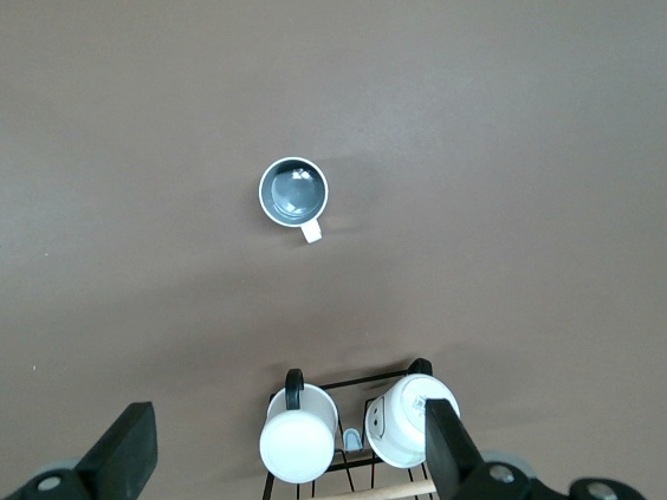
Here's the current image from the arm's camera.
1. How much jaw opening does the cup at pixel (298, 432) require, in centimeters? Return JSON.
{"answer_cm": 7.9}
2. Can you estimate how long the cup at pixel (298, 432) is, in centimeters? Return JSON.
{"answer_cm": 11.9}
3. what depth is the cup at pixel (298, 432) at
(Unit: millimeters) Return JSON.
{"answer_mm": 512}
